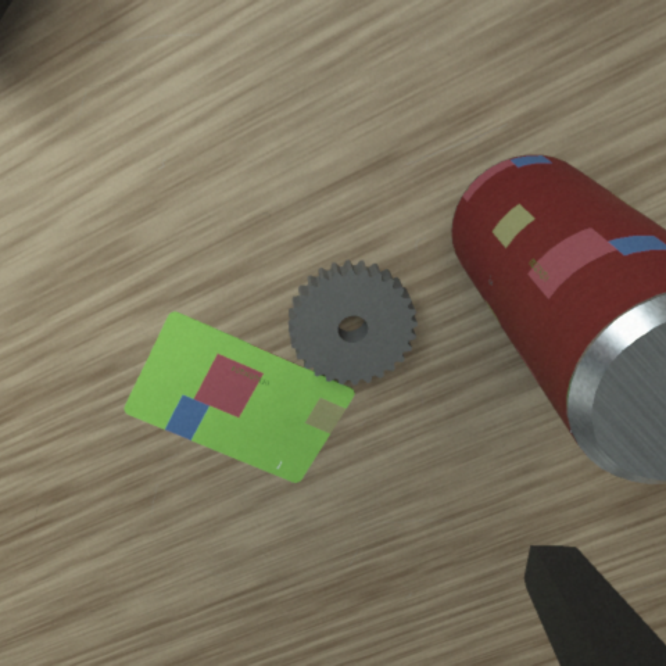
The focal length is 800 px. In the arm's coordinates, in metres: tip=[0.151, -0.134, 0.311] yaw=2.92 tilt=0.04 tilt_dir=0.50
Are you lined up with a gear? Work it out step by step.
Gear: pixel (340, 303)
Spot straight below the gripper: (248, 162)
Gap right in the picture ≈ 0.036 m
Gap up in the picture ≈ -0.052 m
Picture right, in the arm's axes = (cos(yaw), sin(yaw)) = (cos(2.92), sin(2.92)) = (-0.976, 0.220)
Picture up, in the arm's axes = (-sin(yaw), cos(yaw)) = (-0.220, -0.976)
Move = gap right × picture right + gap up × picture up = 0.036 × (-0.976, 0.220) + (-0.052) × (-0.220, -0.976) = (-0.024, 0.059) m
New position = tip + move = (0.151, -0.134) + (-0.024, 0.059) = (0.127, -0.075) m
Length of the move = √((-0.024)² + 0.059²) = 0.064 m
Lined up (within 0.02 m)? 0.064 ≥ 0.02, so no
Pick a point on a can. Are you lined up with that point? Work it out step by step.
Can: pixel (626, 323)
Spot straight below the gripper: (248, 162)
Gap right in the picture ≈ 0.086 m
Gap up in the picture ≈ -0.004 m
Picture right, in the arm's axes = (cos(yaw), sin(yaw)) = (cos(2.92), sin(2.92)) = (-0.976, 0.220)
Picture up, in the arm's axes = (-sin(yaw), cos(yaw)) = (-0.220, -0.976)
Move = gap right × picture right + gap up × picture up = 0.086 × (-0.976, 0.220) + (-0.004) × (-0.220, -0.976) = (-0.083, 0.023) m
New position = tip + move = (0.151, -0.134) + (-0.083, 0.023) = (0.068, -0.111) m
Length of the move = √((-0.083)² + 0.023²) = 0.086 m
Lined up (within 0.02 m)? 0.086 ≥ 0.02, so no
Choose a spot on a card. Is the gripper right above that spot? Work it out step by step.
Card: pixel (236, 398)
Spot straight below the gripper: (248, 162)
Gap right in the picture ≈ -0.004 m
Gap up in the picture ≈ -0.101 m
Picture right, in the arm's axes = (cos(yaw), sin(yaw)) = (cos(2.92), sin(2.92)) = (-0.976, 0.220)
Picture up, in the arm's axes = (-sin(yaw), cos(yaw)) = (-0.220, -0.976)
Move = gap right × picture right + gap up × picture up = -0.004 × (-0.976, 0.220) + (-0.101) × (-0.220, -0.976) = (0.026, 0.098) m
New position = tip + move = (0.151, -0.134) + (0.026, 0.098) = (0.177, -0.036) m
Length of the move = √(0.026² + 0.098²) = 0.101 m
Lined up (within 0.02 m)? 0.101 ≥ 0.02, so no
